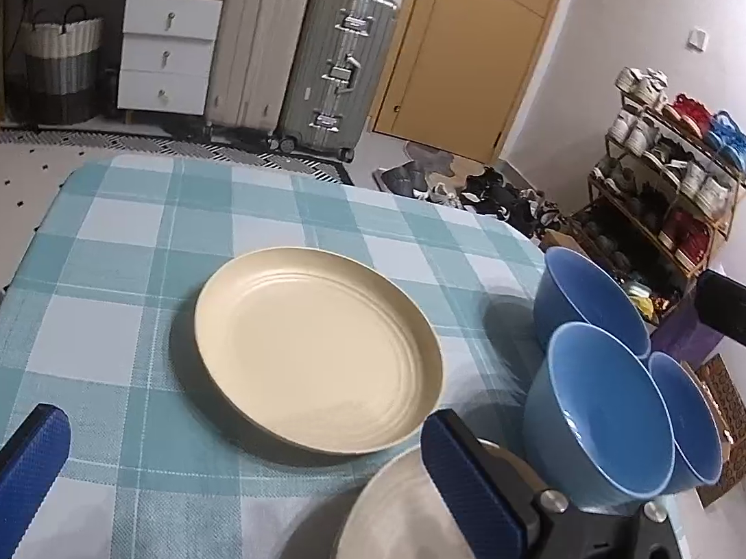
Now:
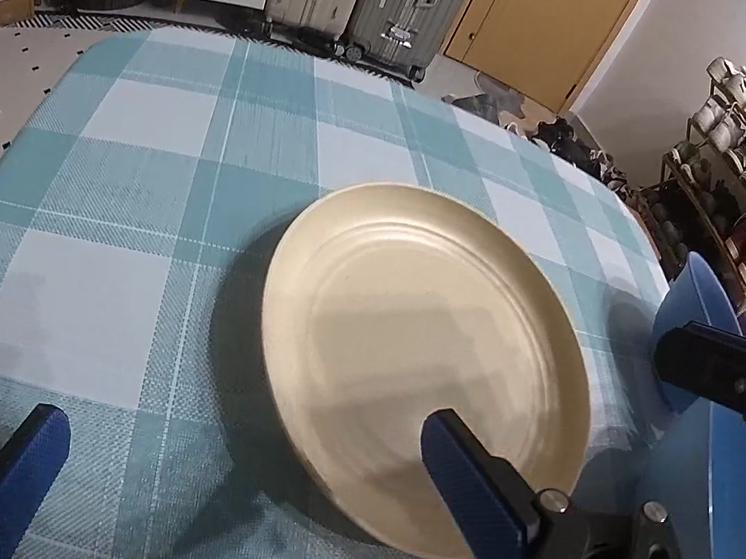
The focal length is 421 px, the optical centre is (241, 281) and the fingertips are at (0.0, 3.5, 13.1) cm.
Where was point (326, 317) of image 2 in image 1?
[240, 333]
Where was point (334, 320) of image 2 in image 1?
[245, 334]
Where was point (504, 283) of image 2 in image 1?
[372, 301]
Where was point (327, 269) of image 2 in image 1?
[238, 304]
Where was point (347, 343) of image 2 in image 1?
[255, 345]
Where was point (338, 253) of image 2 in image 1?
[245, 293]
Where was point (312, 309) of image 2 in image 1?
[230, 328]
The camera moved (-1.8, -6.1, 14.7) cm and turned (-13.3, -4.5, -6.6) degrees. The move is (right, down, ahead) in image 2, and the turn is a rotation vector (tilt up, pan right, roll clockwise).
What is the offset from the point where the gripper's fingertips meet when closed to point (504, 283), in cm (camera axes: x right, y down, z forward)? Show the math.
Same point in image 1: (372, 301)
Lens distortion: too large to triangulate
Estimated depth ~ 26.1 cm
Right of the camera ~ 19.0 cm
Down from the camera ~ 0.2 cm
From the fingertips = (right, down, depth) - fingertips = (19.0, 0.2, 26.1) - (0.0, 3.5, 13.1) = (19.0, -3.3, 13.0) cm
Between the fingers? no
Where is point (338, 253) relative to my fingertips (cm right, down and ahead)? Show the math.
Same point in image 1: (245, 293)
Lens distortion: small
Without the rotation = (245, 293) rotated by (13.3, 4.5, 6.6) degrees = (283, 196)
Disparity in y = 196 - 253 = -57 px
Pixels from centre = 196 - 281 = -85 px
Depth = (focal length * move down - pixels from centre * move ahead) / disparity = (421 * (-6.1) - (-85) * 14.7) / (-57) = (-2568.1 - (-1249.5)) / (-57) = -1318.6 / (-57) = 23.1 cm
Right of the camera = (x - centre x) * depth / focal length = (338 - 241) * 23.1 / 421 = 5.3 cm
Down from the camera = (y - centre y) * depth / focal length = (253 - 281) * 23.1 / 421 = -1.5 cm
From the fingertips = (right, down, depth) - fingertips = (5.3, -1.5, 23.1) - (0.0, 3.5, 13.1) = (5.3, -5.0, 10.0) cm
Between the fingers? no
